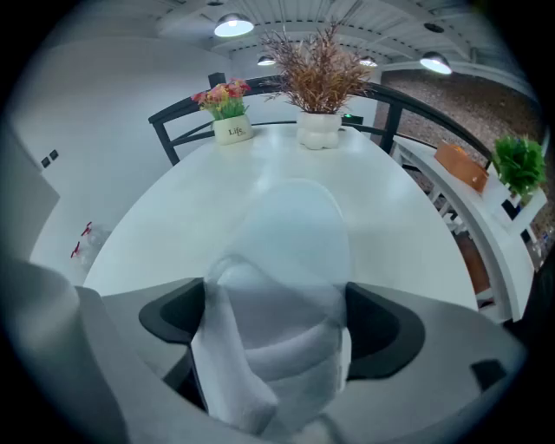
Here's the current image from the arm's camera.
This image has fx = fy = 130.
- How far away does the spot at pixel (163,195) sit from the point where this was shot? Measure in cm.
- 26.6 cm or so.
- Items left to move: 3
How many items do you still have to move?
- I still have 3 items to move.
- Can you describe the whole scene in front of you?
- I'm looking across a white table in a bright room with white walls, hanging lamps and a stretch of rough brownish wall. Potted plants stand at the far end of the table, in front of a dark railing, and there is a white piece of furniture with a green plant to the right. A white, rounded object is close to me between my gripper's dark fingers.
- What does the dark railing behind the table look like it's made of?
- Dark-painted metal
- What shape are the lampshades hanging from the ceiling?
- They are round and dome-like.
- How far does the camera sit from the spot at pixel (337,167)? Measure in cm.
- Its depth is about 24.2 cm.
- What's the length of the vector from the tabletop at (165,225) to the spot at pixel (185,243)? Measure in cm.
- About 8.0 cm, straight-line.
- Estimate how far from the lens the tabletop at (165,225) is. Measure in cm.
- 19.2 cm or so.
